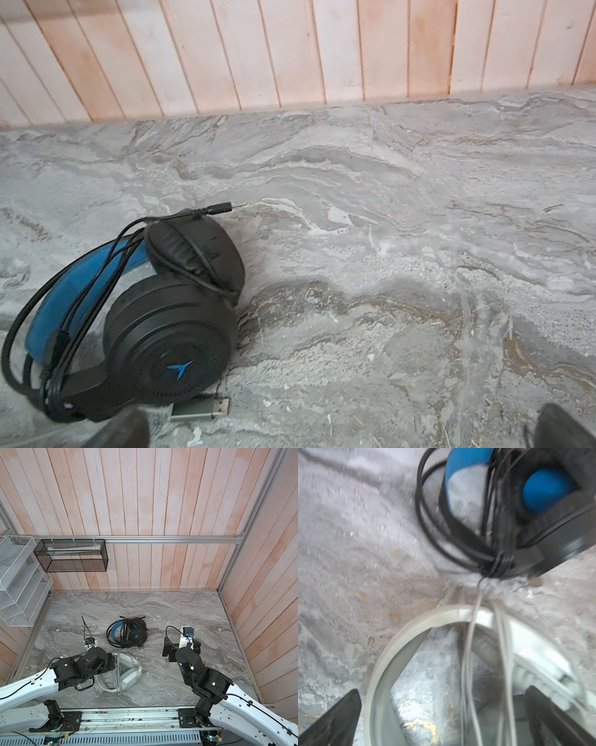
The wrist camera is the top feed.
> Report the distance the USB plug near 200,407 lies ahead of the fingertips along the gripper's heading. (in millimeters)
165 millimeters
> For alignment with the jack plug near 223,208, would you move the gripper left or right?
left
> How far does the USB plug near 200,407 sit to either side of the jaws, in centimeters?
left: 11.2 centimeters
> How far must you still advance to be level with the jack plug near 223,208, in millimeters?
251 millimeters
